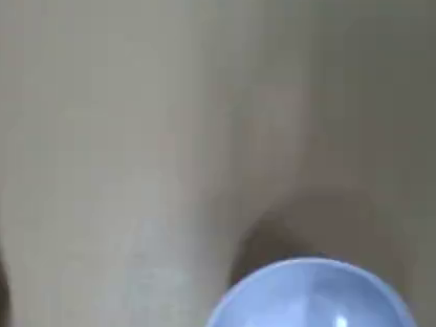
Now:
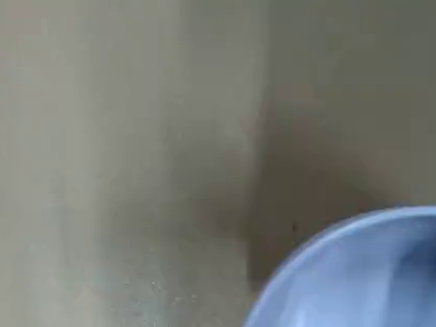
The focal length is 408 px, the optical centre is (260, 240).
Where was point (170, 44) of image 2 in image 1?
[170, 147]
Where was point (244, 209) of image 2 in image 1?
[220, 247]
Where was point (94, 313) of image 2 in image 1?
[121, 320]
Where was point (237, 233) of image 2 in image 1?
[216, 263]
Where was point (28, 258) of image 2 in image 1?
[78, 283]
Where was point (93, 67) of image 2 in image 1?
[123, 162]
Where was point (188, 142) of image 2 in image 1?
[182, 206]
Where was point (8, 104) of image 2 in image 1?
[70, 185]
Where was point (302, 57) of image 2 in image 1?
[252, 152]
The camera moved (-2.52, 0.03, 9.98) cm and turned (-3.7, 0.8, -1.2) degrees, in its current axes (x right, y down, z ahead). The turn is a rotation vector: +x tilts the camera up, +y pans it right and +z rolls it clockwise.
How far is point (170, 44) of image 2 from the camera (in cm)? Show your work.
Same point in image 1: (170, 147)
Lens distortion: small
With the camera's turn undone = (170, 147) rotated by (3.7, -0.8, 1.2) degrees = (165, 117)
Disparity in y = 117 - 44 = 73 px
Pixels from centre = 117 - 240 = -123 px
Depth = (focal length · move down - pixels from centre · move ahead) / disparity = (408 · 0.03 - (-123) · 9.98) / 73 = (12.24 - (-1227.54)) / 73 = 1239.78 / 73 = 17.0 cm
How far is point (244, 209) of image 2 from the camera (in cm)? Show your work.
Same point in image 1: (220, 247)
Lens distortion: small
With the camera's turn undone = (220, 247) rotated by (3.7, -0.8, 1.2) degrees = (214, 220)
Disparity in x = 214 - 244 = -30 px
Pixels from centre = 214 - 260 = -46 px
Depth = (focal length · move right - pixels from centre · move ahead) / disparity = (408 · (-2.52) - (-46) · 9.98) / (-30) = (-1028.16 - (-459.08)) / (-30) = -569.08 / (-30) = 19.0 cm
